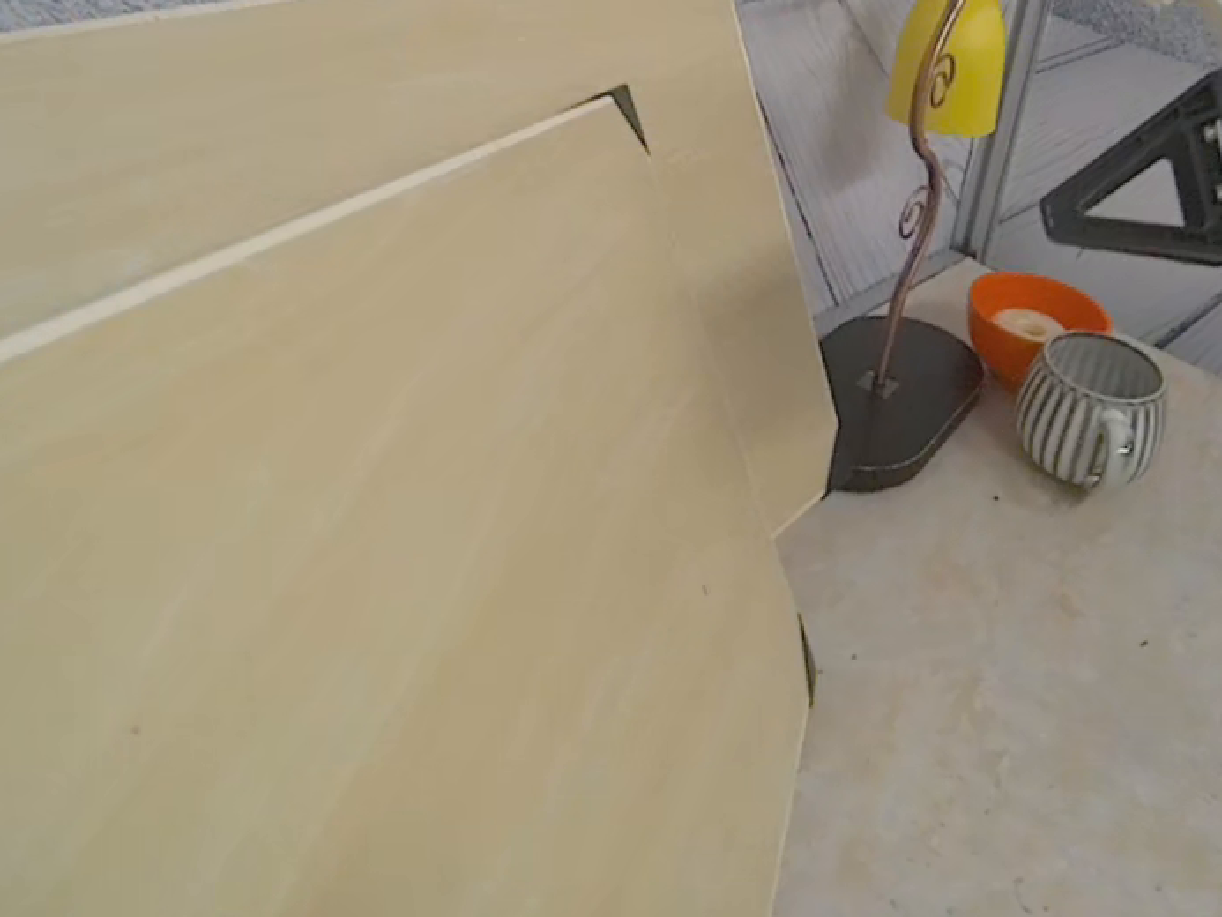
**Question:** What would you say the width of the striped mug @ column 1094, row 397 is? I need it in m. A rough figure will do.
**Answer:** about 0.08 m

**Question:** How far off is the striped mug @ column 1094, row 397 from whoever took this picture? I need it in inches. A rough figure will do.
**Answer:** about 28 in

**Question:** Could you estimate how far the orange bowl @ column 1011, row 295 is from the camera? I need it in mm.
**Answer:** about 854 mm

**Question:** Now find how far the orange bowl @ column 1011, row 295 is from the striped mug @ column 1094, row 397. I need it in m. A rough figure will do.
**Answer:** about 0.15 m

